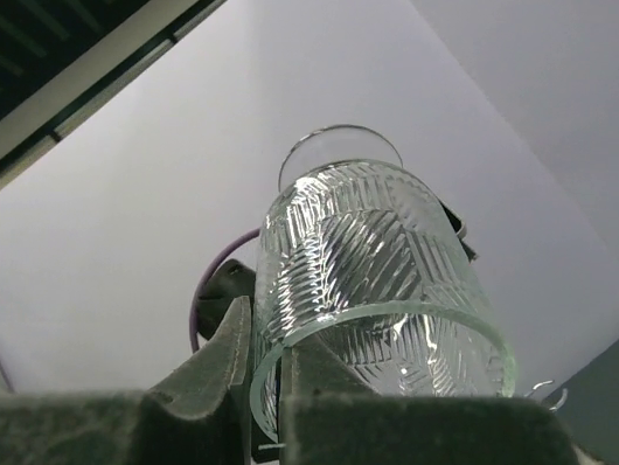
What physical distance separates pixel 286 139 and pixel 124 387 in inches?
21.72

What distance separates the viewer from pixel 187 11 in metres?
2.64

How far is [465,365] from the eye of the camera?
0.13 meters

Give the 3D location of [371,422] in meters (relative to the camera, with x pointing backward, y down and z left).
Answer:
(-0.032, 0.014, -0.004)

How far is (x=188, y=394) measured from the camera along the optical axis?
0.07 meters

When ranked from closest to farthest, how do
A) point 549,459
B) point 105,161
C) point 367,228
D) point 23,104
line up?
point 549,459
point 367,228
point 105,161
point 23,104

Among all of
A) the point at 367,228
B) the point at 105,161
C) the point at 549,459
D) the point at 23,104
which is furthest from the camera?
the point at 23,104

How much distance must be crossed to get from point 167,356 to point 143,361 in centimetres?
4.7

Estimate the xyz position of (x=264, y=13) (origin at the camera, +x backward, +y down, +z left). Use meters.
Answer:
(-0.837, -0.396, 0.082)

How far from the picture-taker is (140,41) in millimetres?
2580

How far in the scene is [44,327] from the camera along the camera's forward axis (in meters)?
0.83

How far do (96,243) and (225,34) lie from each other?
45.0 centimetres

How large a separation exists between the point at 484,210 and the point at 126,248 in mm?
662

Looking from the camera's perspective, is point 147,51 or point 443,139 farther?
point 147,51

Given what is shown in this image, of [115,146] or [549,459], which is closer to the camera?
[549,459]

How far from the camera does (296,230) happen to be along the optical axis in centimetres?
12.6

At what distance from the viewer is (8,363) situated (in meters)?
0.83

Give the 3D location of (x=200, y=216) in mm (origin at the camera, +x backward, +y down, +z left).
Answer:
(-836, -29, 200)

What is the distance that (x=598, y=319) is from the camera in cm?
86.0

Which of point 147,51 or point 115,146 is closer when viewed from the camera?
point 115,146

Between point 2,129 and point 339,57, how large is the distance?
8.193 feet

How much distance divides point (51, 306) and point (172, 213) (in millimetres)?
287

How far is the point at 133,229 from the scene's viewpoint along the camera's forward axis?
83.2 cm
